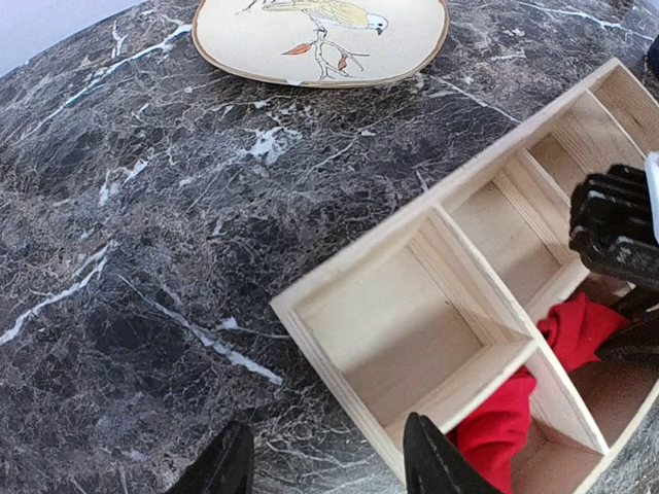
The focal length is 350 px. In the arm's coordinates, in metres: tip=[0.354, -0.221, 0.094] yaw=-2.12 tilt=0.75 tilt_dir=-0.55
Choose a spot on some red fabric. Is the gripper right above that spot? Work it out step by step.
Red fabric: at (490, 436)
Where the gripper would land: (326, 403)
Offset right in the picture ~ 0.072 m
Offset up in the picture ~ -0.018 m
Picture right, in the arm's axes = (cos(yaw), sin(yaw)) = (cos(-2.12), sin(-2.12)) = (-0.522, -0.853)
Picture up, in the arm's axes = (-sin(yaw), cos(yaw)) = (0.853, -0.522)
Move = offset right * picture right + offset up * picture up = 0.072 * (-0.522, -0.853) + (-0.018) * (0.853, -0.522) = (-0.053, -0.052) m
Target = tip + move = (0.354, -0.221) + (-0.053, -0.052) = (0.301, -0.273) m
Distance to move = sqrt((-0.053)**2 + (-0.052)**2) = 0.074 m
Lined up (within 0.02 m)? 0.074 >= 0.02, so no
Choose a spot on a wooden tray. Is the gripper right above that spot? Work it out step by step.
Wooden tray: at (312, 43)
Where the gripper would land: (326, 403)
Offset right in the picture ~ -0.006 m
Offset up in the picture ~ 0.238 m
Picture right, in the arm's axes = (cos(yaw), sin(yaw)) = (cos(-2.12), sin(-2.12)) = (-0.522, -0.853)
Picture up, in the arm's axes = (-sin(yaw), cos(yaw)) = (0.853, -0.522)
Move = offset right * picture right + offset up * picture up = -0.006 * (-0.522, -0.853) + 0.238 * (0.853, -0.522) = (0.206, -0.119) m
Target = tip + move = (0.354, -0.221) + (0.206, -0.119) = (0.560, -0.340) m
Distance to move = sqrt(0.206**2 + (-0.119)**2) = 0.238 m
Lined up (within 0.02 m)? 0.238 >= 0.02, so no
